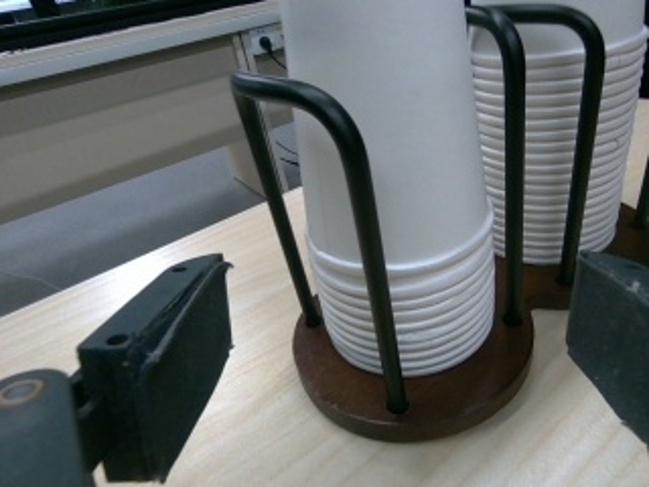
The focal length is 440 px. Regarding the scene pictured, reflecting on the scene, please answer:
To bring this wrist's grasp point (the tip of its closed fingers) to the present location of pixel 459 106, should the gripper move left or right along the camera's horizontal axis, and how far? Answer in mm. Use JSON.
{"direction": "right", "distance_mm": 22}

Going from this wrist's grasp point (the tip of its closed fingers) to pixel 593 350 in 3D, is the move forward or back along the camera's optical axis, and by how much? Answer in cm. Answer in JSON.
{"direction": "back", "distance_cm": 2.8}

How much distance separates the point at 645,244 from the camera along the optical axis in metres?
0.205

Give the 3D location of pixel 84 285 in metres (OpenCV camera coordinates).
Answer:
(-0.163, 0.029, 0.316)

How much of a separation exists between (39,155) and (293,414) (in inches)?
55.16

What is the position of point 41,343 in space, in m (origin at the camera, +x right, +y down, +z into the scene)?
(-0.161, 0.058, 0.267)

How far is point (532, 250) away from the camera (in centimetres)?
20.7

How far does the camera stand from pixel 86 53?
1245 mm

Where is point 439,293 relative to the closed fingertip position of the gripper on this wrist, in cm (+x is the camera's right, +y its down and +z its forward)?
(2.0, 1.0, 3.8)

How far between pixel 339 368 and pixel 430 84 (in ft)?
0.385

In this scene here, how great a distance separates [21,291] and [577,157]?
179.4 cm

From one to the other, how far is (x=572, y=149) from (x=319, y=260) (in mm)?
116

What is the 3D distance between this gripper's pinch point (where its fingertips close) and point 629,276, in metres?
0.051

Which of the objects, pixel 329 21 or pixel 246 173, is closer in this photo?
pixel 329 21

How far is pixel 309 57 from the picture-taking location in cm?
12.8

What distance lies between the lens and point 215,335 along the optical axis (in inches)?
3.63

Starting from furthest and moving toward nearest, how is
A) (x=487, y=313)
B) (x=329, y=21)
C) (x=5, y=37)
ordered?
1. (x=5, y=37)
2. (x=487, y=313)
3. (x=329, y=21)

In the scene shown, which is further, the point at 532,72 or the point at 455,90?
the point at 532,72

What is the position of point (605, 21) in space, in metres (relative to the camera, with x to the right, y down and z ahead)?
(0.105, -0.083, 0.154)

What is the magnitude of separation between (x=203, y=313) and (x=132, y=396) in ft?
0.076

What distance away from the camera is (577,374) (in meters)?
0.168

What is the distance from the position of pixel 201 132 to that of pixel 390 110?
148.2cm

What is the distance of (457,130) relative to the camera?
0.446ft

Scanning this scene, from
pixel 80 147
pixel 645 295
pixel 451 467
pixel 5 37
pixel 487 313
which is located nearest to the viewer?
pixel 645 295

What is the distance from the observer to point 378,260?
0.128 m

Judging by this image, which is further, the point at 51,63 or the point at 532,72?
the point at 51,63

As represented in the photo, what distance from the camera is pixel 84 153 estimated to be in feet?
4.450
